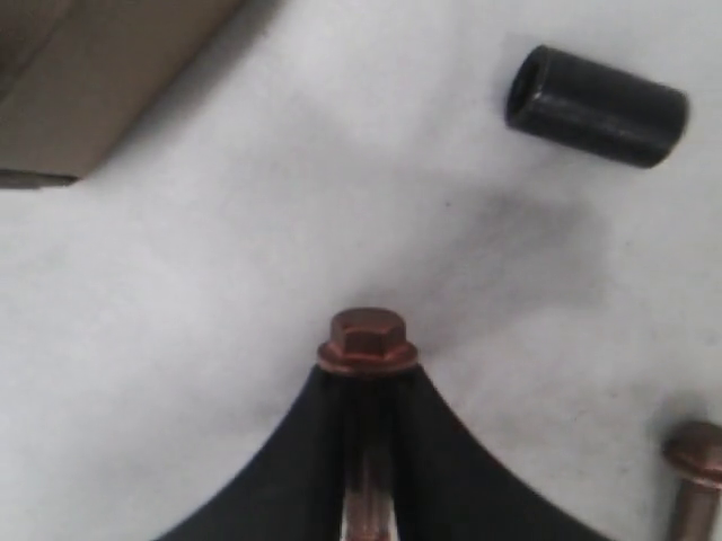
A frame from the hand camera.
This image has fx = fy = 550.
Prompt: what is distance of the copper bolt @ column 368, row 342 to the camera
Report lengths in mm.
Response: The camera is 113 mm from the copper bolt @ column 368, row 342.

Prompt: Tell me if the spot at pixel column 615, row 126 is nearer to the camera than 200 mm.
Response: Yes.

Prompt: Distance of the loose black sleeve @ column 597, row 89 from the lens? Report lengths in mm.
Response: About 121 mm from the camera.

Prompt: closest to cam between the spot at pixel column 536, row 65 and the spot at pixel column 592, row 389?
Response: The spot at pixel column 536, row 65, it seems.

